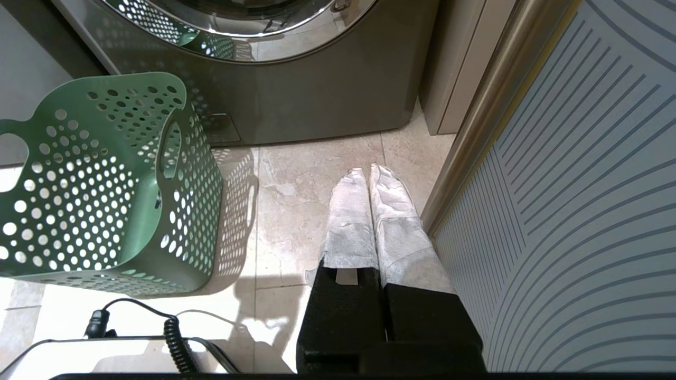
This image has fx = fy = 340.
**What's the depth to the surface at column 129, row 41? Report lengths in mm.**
624 mm

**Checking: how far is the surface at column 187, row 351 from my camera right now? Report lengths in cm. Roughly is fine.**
66 cm

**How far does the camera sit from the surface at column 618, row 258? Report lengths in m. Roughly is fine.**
0.23 m

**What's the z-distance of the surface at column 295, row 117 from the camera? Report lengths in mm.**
829 mm

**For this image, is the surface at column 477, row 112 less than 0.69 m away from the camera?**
yep

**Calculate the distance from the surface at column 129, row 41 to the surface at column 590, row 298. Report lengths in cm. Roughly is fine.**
78 cm

